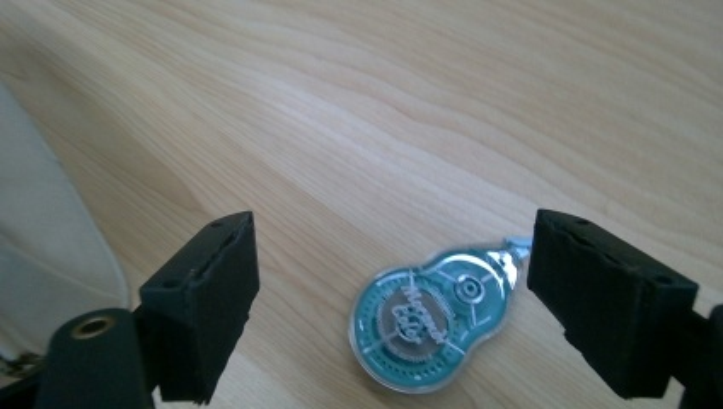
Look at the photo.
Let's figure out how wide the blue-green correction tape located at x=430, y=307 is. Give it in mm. Roughly 42 mm.
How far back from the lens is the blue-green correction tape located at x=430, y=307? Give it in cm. Roughly 15.1 cm from the viewpoint.
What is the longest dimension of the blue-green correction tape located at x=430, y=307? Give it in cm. About 6.9 cm, I think.
